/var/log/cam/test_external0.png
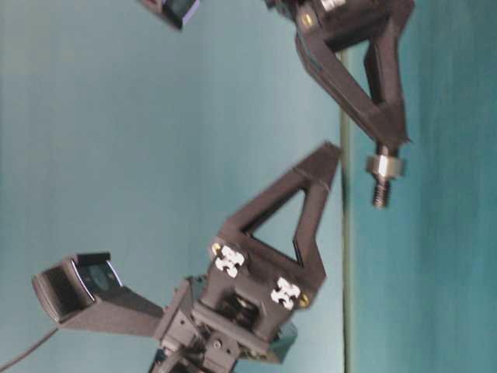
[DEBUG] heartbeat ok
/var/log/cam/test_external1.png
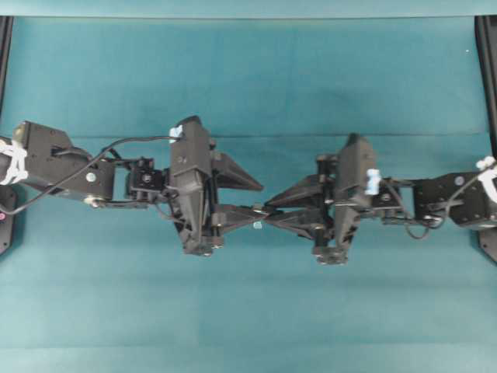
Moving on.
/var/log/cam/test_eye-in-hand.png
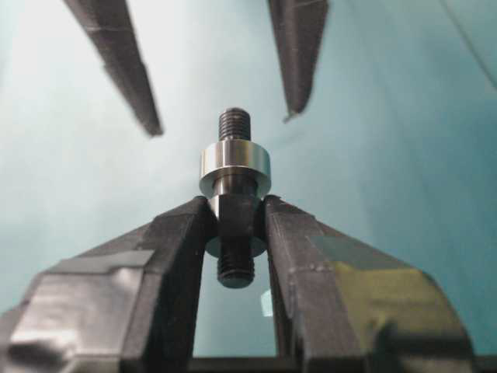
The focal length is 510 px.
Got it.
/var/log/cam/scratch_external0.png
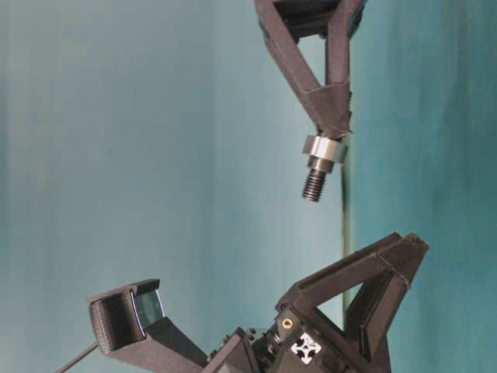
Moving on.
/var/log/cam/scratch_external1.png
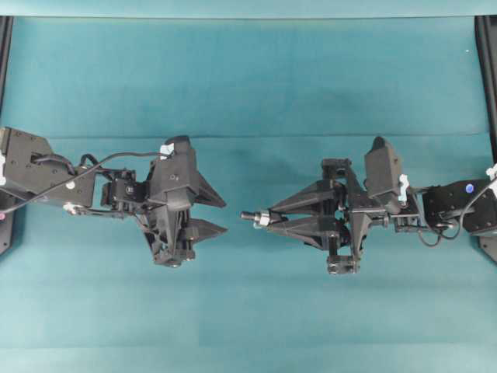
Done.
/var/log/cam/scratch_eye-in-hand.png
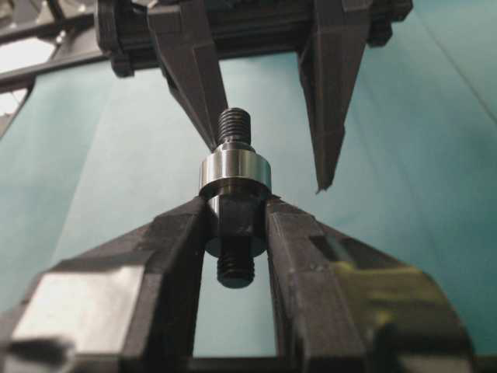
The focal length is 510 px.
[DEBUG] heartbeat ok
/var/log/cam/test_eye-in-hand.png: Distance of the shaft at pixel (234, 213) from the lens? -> 15 centimeters.
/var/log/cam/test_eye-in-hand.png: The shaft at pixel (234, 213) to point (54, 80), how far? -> 31 centimeters.
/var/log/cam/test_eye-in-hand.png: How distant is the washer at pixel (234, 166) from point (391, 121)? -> 17 centimeters.
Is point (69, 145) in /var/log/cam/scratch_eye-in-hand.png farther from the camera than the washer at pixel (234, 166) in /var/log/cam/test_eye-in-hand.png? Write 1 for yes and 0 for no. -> 1
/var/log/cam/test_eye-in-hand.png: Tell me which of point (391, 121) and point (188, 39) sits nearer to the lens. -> Point (391, 121).
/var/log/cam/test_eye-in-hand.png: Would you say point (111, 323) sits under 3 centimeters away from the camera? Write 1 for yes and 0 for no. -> 0
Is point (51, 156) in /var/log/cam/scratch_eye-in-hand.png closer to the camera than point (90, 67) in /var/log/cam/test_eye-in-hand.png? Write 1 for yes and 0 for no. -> 0
